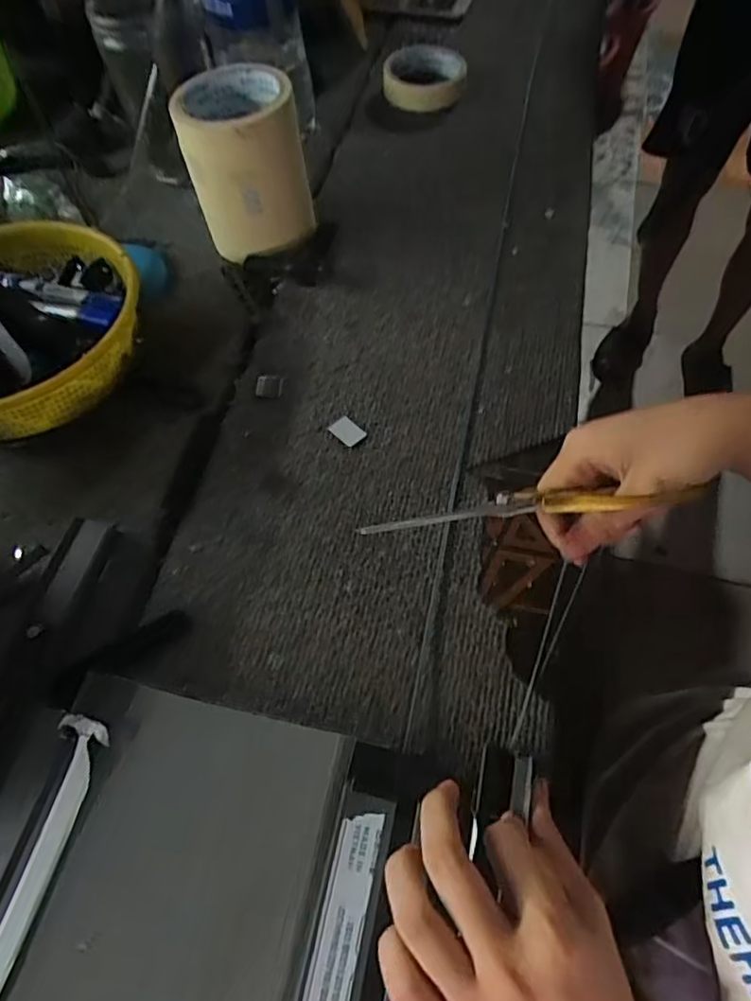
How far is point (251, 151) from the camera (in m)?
0.46
